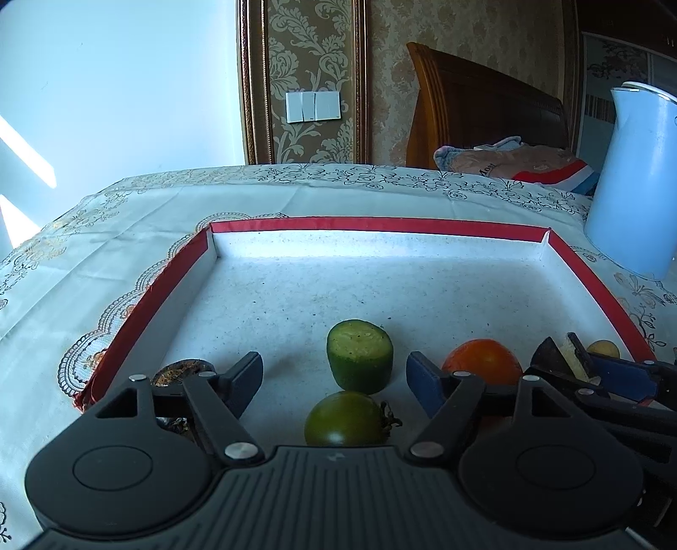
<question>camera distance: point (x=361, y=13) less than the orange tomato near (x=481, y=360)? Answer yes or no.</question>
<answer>No</answer>
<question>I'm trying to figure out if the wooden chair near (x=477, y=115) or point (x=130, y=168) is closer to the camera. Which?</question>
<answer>Point (x=130, y=168)</answer>
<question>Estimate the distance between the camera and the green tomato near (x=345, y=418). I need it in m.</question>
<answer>0.116 metres</answer>
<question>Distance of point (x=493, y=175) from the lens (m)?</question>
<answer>0.876 metres</answer>
